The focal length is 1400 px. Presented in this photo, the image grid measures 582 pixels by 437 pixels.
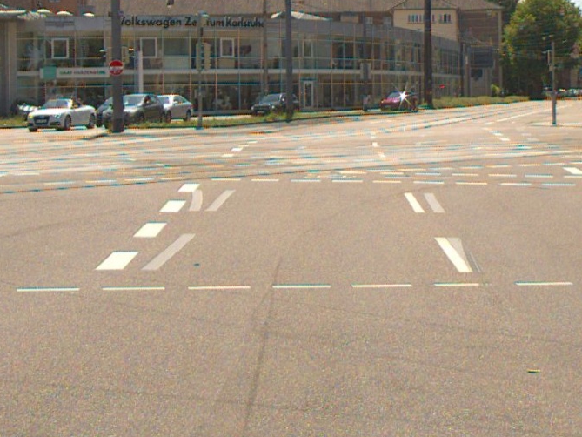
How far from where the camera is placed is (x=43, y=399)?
282 inches

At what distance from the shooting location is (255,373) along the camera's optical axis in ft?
26.1

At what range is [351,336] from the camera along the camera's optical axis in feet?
30.4

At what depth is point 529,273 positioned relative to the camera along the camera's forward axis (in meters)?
12.7

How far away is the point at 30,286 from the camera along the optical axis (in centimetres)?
1175

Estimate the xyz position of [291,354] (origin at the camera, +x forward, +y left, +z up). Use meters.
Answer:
(8.60, 0.00, -0.78)

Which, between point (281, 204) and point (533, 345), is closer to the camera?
point (533, 345)

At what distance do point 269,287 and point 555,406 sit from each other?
4.82 metres

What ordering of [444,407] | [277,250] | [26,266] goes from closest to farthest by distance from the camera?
[444,407], [26,266], [277,250]

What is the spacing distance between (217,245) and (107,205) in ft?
16.4

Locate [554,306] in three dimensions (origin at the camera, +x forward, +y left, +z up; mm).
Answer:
(10705, -1997, -633)

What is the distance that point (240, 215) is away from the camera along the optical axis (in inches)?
714

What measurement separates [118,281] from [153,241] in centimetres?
323

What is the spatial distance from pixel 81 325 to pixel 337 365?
2277 millimetres

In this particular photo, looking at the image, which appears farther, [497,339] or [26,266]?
[26,266]

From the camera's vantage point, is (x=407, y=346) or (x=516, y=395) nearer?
(x=516, y=395)

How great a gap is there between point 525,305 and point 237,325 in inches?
91.1

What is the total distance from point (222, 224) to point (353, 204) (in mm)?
3066

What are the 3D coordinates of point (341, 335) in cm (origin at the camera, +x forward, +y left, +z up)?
(932, -33, -73)

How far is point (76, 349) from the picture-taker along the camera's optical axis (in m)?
8.66

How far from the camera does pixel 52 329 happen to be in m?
9.59

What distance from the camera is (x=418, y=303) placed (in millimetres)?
10781

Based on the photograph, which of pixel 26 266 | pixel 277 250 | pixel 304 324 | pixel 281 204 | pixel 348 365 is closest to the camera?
pixel 348 365
